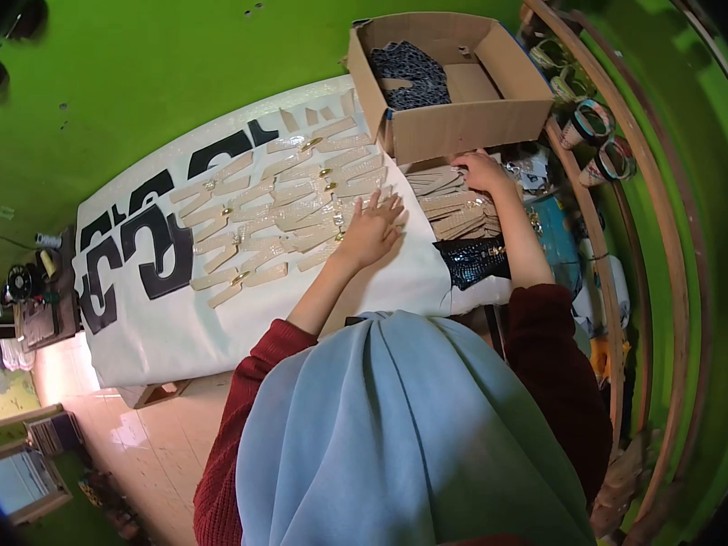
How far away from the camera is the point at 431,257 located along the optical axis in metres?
0.489

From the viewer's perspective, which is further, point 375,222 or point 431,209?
point 431,209

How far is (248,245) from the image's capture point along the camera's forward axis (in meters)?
0.530

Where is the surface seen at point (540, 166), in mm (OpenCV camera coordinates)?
(479, -288, 608)

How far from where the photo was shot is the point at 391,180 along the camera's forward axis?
0.529 metres

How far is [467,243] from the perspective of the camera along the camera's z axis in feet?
1.595

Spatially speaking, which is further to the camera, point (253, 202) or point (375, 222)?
point (253, 202)

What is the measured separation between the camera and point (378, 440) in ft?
0.525

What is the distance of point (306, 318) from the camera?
1.217 ft

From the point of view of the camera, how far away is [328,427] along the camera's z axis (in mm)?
173

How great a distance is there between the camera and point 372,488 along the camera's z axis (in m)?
0.126

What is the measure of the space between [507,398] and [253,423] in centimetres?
18.5

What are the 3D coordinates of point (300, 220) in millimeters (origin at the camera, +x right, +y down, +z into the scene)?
(-125, -103, 532)

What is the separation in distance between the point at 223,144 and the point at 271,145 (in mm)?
137

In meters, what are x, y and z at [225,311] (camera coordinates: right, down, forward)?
(-0.282, 0.079, 0.517)

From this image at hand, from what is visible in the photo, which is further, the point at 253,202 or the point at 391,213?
the point at 253,202

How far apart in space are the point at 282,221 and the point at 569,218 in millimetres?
775

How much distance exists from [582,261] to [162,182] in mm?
1168

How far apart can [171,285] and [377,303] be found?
18.24 inches

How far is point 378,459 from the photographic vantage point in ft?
0.476

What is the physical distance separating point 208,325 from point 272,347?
0.271 meters
